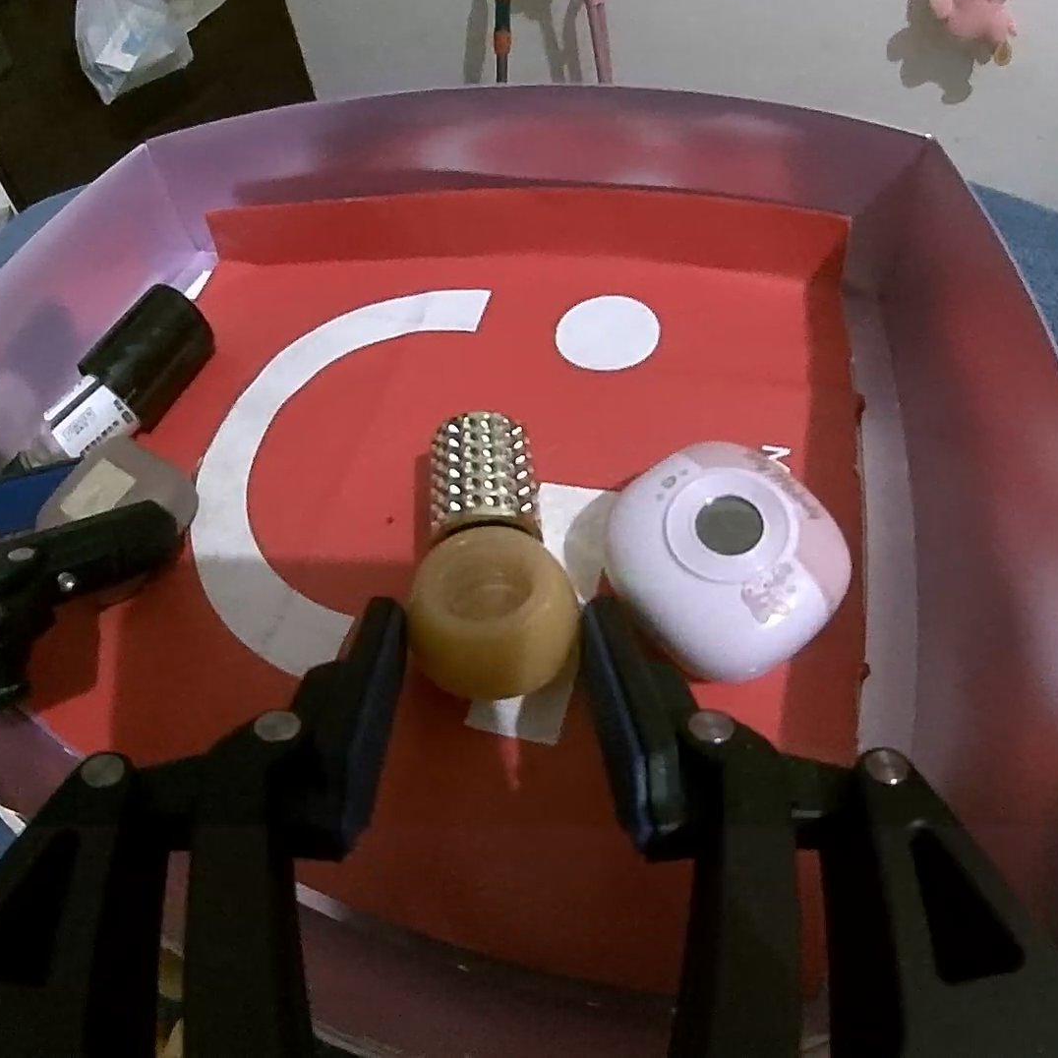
Q1. Scanning the image like a line of English text, which would you come to first, the white compact or the studded gold cylinder located at (485, 474)?
A1. The studded gold cylinder

Q2. If air were blown at the white compact from the photo's middle outward, which way would the white compact be pushed, left or right?
A2. Right

